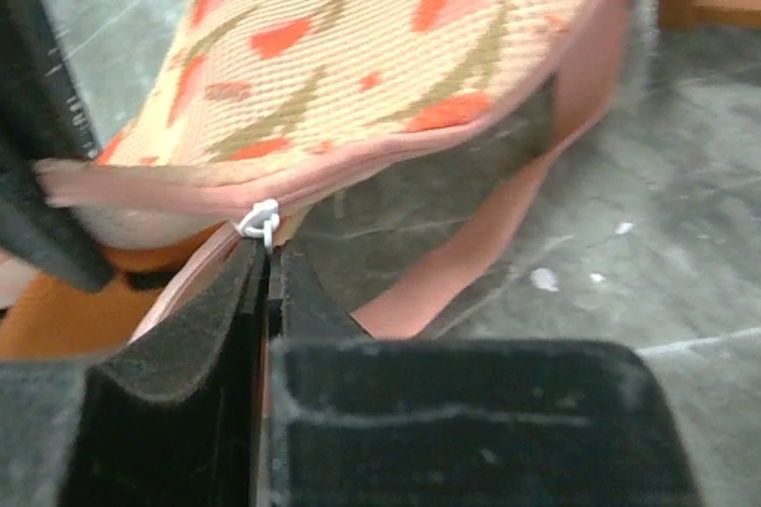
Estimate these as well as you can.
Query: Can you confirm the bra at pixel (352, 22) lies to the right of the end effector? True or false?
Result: True
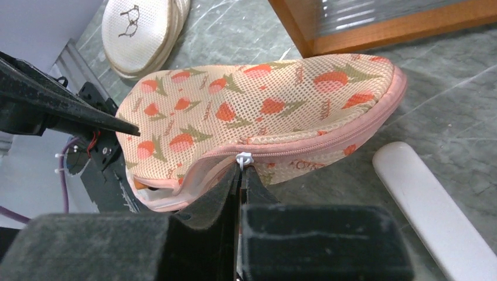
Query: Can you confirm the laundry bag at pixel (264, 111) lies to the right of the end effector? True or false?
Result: True
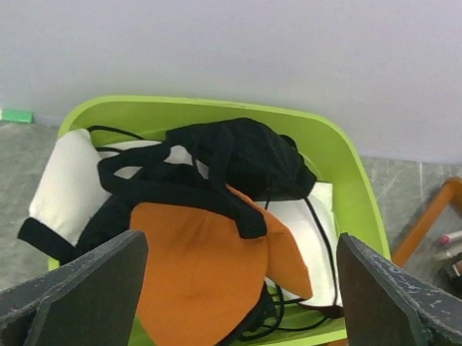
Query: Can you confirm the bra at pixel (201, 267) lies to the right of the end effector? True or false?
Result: False
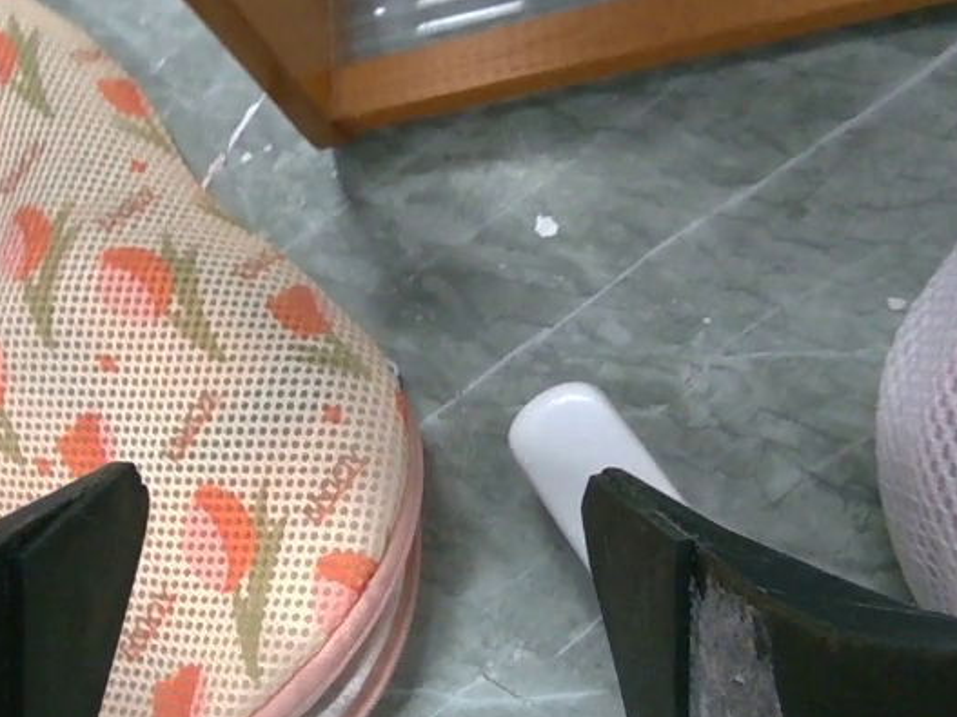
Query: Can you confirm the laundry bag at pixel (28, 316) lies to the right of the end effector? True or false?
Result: False
